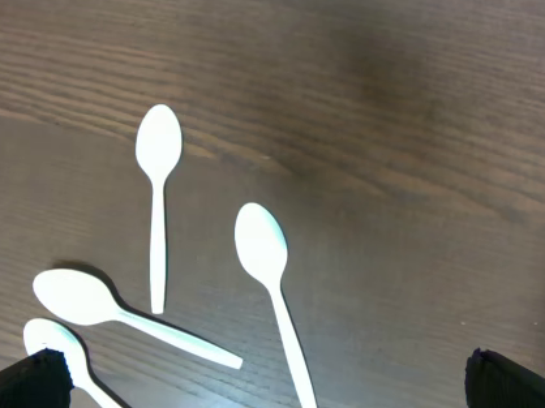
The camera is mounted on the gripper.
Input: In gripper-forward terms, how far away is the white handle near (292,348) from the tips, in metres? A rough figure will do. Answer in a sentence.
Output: The forward offset of the white handle near (292,348) from the gripper's fingertips along the tool axis is 0.17 metres.
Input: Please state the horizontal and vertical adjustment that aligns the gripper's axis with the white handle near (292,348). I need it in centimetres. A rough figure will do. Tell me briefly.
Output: Shift 2 centimetres to the right and 15 centimetres down.
